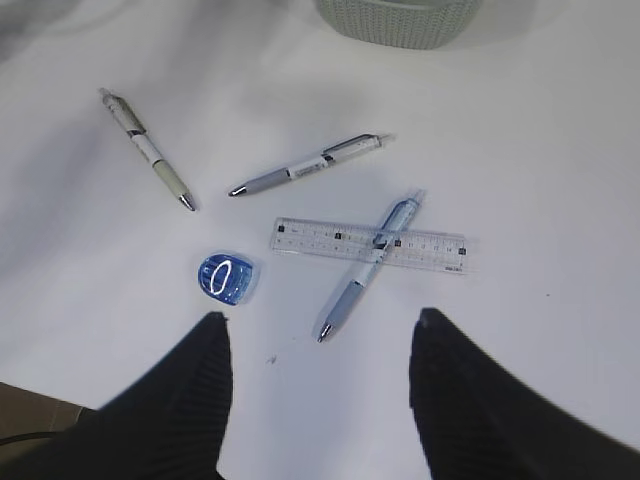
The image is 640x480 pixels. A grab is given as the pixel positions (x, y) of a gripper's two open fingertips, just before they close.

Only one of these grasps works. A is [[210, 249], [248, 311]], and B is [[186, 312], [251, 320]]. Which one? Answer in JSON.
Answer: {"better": "A", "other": "misses"}

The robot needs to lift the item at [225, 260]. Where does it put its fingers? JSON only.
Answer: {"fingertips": [[212, 312], [240, 246]]}

